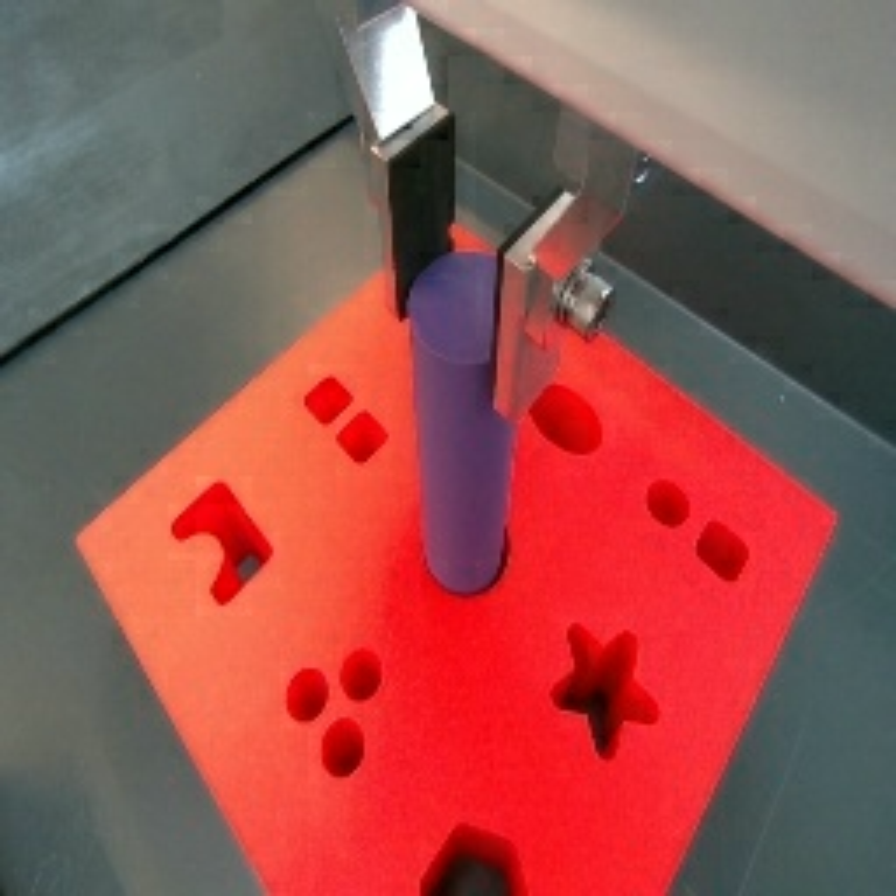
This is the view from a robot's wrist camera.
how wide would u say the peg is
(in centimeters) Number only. 2.6
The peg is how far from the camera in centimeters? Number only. 15.9
